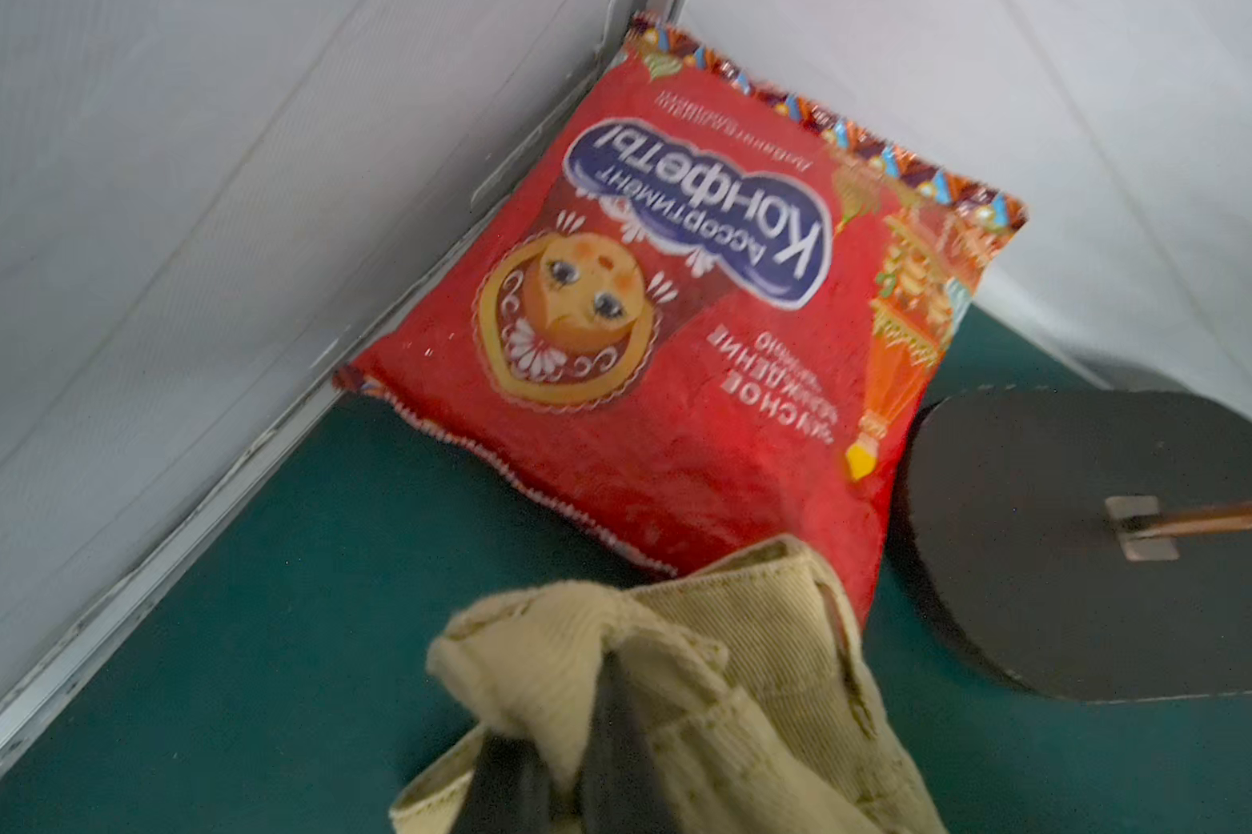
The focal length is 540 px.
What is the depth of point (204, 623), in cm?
18.8
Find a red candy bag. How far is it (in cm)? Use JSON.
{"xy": [679, 344], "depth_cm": 20.2}
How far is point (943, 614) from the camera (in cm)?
21.0
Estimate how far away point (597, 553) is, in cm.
21.5
